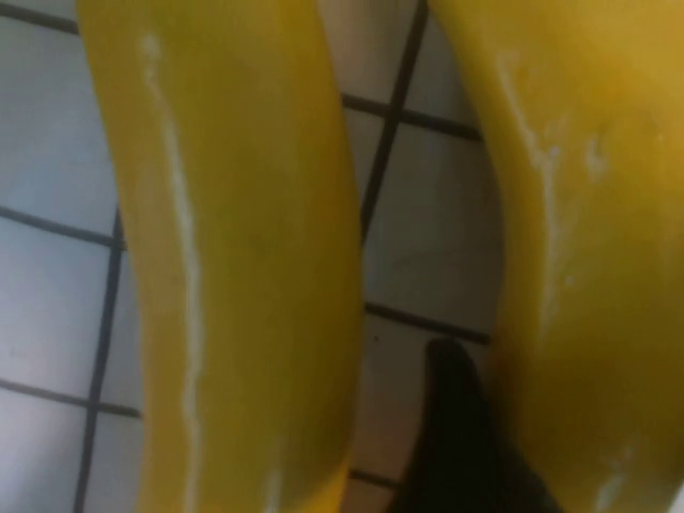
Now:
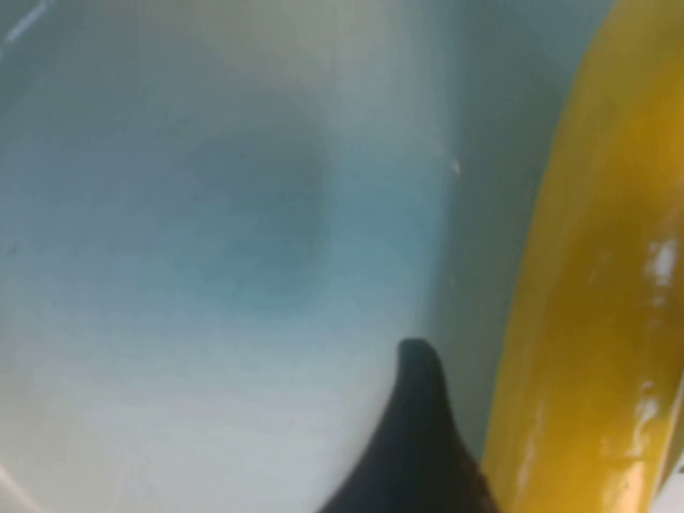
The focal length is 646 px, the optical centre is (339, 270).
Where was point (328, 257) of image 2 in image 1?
out of view
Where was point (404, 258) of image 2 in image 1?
out of view
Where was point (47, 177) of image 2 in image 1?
out of view
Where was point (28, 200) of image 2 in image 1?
out of view
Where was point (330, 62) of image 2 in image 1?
out of view
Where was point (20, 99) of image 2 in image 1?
out of view
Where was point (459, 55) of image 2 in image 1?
out of view
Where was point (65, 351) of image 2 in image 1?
out of view
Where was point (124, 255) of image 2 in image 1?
out of view
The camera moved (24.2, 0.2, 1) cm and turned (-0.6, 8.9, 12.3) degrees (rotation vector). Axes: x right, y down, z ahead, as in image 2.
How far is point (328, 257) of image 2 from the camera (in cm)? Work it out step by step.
In image 1: out of view, so can't triangulate
Depth by eye ≈ 15.5 cm
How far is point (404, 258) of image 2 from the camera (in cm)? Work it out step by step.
In image 1: out of view, so can't triangulate
Depth by eye ≈ 15.6 cm
